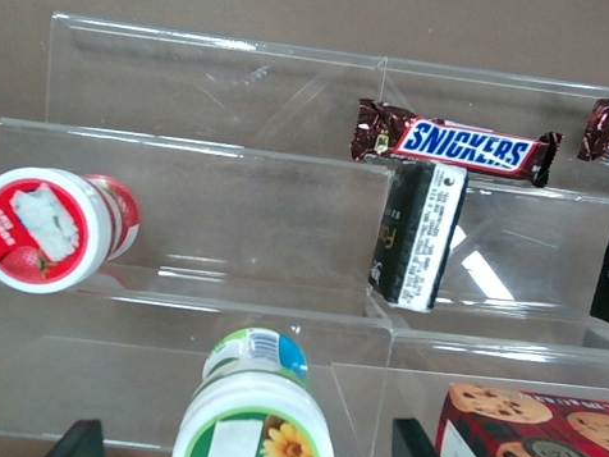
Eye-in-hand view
Question: So how far is the spot at pixel [297, 24] from the spot at pixel [160, 242]?
Options: 0.048 m | 0.076 m | 0.122 m | 0.194 m
Answer: 0.194 m

Question: which of the spot at pixel [211, 359] and the spot at pixel [160, 242] does the camera see from farther away
Options: the spot at pixel [160, 242] | the spot at pixel [211, 359]
Answer: the spot at pixel [160, 242]

Question: Is the spot at pixel [297, 24] more remote from the camera than the spot at pixel [118, 423]?
Options: No | Yes
Answer: Yes

Question: Please tell me the depth of the spot at pixel [163, 160] as seen from the camera.
Options: 0.372 m | 0.226 m
Answer: 0.372 m

